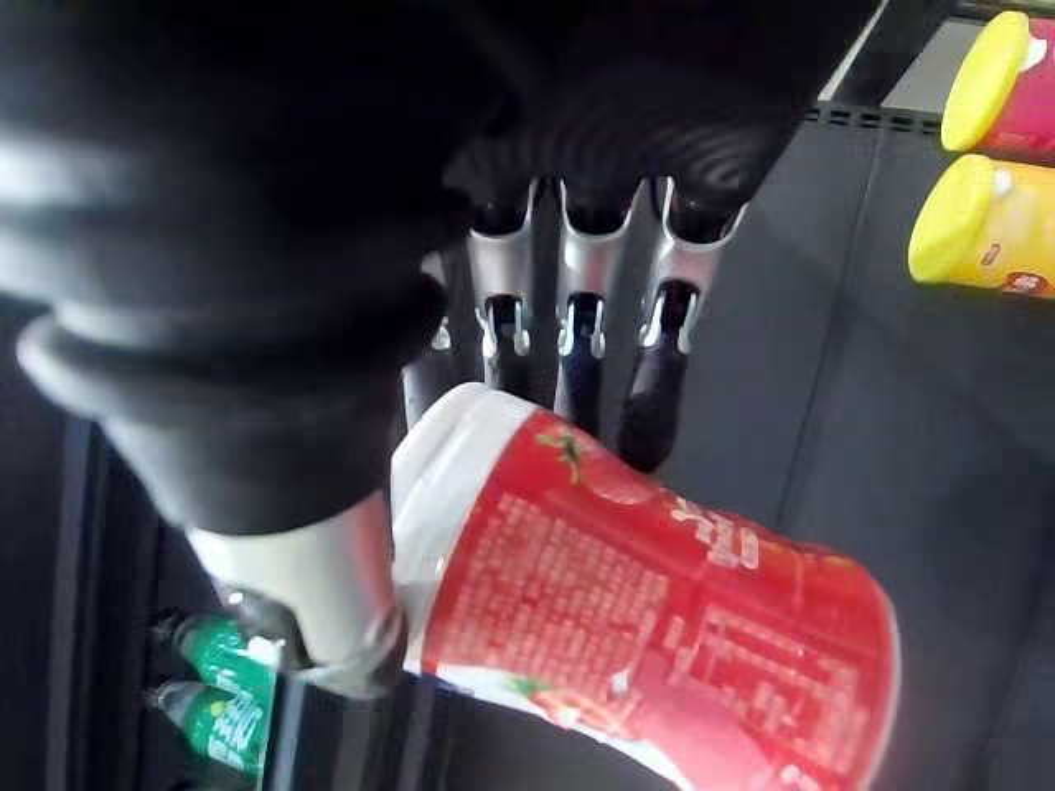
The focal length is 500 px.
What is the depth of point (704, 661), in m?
0.09
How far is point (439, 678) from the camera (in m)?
0.10
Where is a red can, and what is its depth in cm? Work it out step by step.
Position in the image: (581, 597)
Edges: (584, 732), (684, 499)
Span in the image = √((684 − 584)² + (732 − 499)²) = 254 px
Physical span ≈ 5.1 cm
Depth = focal length × physical span / span in the image = 500 × 5.1 / 254 = 10.0 cm
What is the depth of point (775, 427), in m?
0.46
